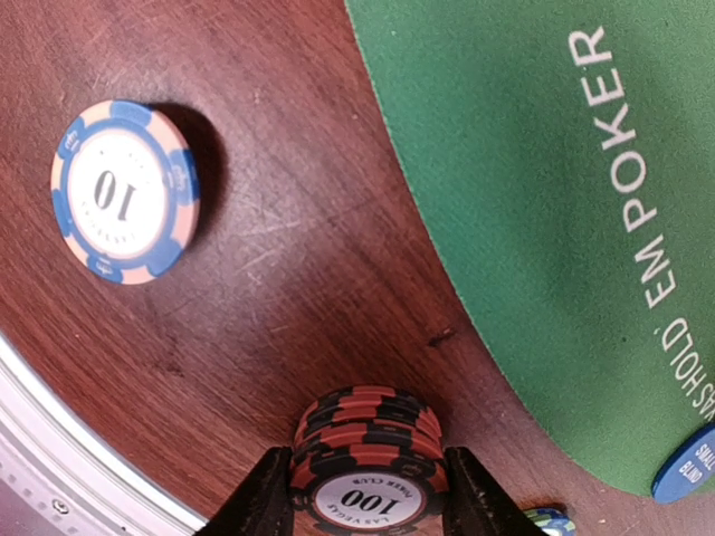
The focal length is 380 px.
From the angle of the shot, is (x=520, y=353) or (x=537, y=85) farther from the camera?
(x=520, y=353)

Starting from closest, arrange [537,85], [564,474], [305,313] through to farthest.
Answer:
[537,85] < [305,313] < [564,474]

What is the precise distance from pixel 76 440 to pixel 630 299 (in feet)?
0.624

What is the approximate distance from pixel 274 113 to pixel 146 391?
0.281 ft

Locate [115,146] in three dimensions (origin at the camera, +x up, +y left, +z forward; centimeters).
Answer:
(2.4, 5.0, 6.3)

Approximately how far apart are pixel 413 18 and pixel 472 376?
83 millimetres

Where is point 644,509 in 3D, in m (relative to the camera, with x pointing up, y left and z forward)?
(-0.117, -0.134, 0.119)

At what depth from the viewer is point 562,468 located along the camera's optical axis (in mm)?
104

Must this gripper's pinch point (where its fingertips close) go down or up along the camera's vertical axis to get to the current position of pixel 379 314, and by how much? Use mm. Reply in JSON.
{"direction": "up", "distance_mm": 44}

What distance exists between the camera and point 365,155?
0.239 ft

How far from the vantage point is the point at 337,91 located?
0.225 ft

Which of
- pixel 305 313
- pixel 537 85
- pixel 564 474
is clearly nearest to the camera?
pixel 537 85

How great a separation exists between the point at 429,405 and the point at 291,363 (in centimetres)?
3.7

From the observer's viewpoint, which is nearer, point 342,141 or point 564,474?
point 342,141

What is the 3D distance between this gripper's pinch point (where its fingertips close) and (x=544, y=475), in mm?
63

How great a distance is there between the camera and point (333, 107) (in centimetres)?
7.0

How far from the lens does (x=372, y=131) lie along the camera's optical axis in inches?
2.80

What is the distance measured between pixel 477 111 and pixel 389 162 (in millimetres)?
20

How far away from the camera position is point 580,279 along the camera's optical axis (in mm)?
78

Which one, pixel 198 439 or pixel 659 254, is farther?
pixel 198 439

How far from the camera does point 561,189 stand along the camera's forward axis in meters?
0.072

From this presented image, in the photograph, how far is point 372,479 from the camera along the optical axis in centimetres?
7.6

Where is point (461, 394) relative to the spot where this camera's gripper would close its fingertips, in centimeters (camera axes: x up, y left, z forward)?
(2.1, -2.4, 0.0)

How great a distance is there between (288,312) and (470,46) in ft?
0.225

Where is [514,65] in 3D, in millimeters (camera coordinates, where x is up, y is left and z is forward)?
(39, -30, 64)

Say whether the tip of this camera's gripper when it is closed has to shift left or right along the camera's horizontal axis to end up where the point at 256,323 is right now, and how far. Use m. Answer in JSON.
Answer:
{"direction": "left", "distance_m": 0.027}

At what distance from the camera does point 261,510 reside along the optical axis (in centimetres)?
6.3
